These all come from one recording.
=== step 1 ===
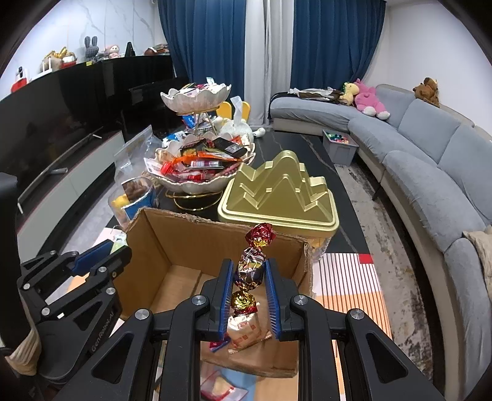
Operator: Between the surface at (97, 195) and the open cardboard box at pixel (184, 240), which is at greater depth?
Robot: surface at (97, 195)
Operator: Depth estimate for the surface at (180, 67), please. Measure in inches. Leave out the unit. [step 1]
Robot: 74.5
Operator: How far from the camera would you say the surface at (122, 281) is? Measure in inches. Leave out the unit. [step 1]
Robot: 8.1
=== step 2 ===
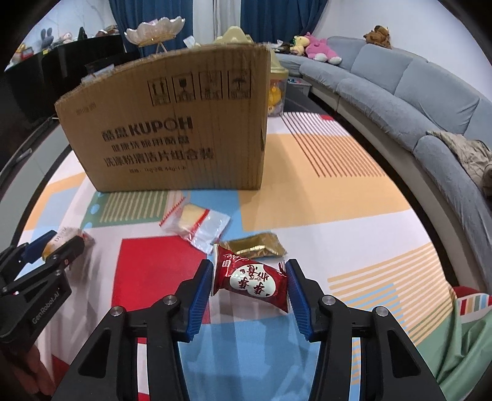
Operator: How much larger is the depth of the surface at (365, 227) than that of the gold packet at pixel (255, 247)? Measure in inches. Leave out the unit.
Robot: 1.2
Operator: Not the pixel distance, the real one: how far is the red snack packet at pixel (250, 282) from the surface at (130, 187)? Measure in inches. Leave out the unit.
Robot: 7.7
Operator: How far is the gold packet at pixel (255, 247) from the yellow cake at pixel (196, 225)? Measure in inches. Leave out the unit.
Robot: 2.3
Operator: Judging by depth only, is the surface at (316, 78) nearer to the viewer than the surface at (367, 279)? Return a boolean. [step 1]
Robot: False
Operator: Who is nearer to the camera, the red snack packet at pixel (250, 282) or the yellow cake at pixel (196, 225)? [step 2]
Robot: red snack packet
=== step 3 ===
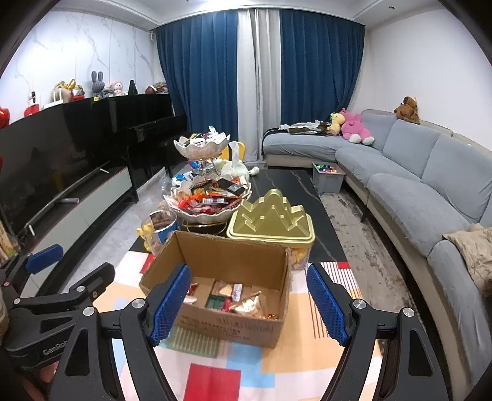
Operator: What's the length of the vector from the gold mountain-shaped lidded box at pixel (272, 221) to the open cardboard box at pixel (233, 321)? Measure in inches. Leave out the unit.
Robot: 9.4
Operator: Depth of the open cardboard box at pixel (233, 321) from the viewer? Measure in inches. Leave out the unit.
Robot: 9.1
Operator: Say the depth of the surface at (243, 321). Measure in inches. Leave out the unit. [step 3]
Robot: 8.8
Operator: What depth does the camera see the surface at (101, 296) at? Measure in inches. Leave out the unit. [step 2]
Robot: 5.1
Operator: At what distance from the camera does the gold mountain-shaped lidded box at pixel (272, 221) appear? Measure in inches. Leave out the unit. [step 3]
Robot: 16.4
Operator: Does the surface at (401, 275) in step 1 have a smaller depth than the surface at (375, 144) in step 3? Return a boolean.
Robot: True
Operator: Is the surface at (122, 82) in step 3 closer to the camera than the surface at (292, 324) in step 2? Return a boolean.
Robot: False
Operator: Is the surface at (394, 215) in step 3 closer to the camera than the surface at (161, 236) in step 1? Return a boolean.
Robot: False
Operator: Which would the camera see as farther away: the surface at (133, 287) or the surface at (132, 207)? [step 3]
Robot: surface at (132, 207)
